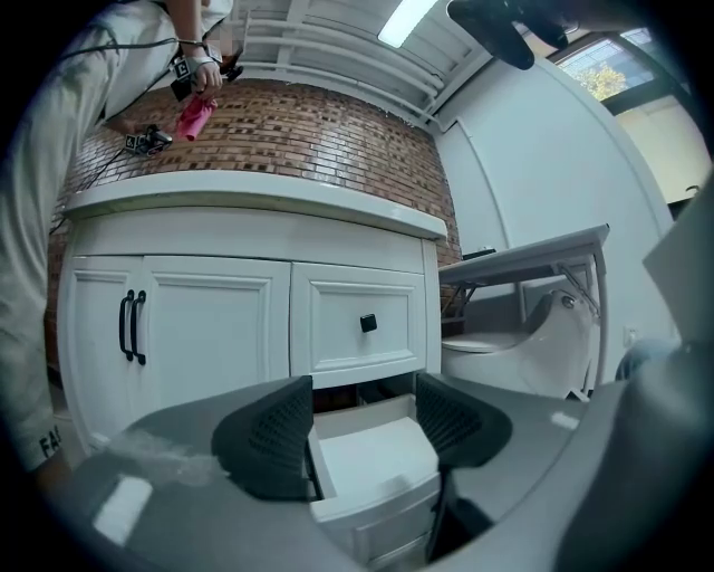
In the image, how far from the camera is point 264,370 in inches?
9.32

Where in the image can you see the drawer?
(374,458)

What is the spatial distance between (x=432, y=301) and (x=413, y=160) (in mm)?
1284

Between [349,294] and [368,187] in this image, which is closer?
[349,294]

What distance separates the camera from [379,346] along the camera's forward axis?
0.324 metres

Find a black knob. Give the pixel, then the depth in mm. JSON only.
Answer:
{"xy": [369, 323], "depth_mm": 303}

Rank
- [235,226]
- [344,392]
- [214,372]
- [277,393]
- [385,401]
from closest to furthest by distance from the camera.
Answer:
[277,393], [214,372], [235,226], [385,401], [344,392]

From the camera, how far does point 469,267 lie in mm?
561

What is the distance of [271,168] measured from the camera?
28.31 inches

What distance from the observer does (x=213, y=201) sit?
22.3 centimetres

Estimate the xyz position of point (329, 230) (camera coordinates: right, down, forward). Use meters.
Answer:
(-0.059, -0.110, 0.312)

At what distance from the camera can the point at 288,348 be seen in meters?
0.258

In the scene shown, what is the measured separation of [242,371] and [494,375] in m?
0.708

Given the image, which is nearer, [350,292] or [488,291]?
[350,292]

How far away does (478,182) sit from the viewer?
0.967m

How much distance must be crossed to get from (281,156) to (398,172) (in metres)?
0.763

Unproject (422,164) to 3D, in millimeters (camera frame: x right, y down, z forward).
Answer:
(501, -993, 1136)

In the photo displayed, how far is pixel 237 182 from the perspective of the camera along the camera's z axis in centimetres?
21.9

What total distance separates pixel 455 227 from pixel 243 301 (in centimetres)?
139.6
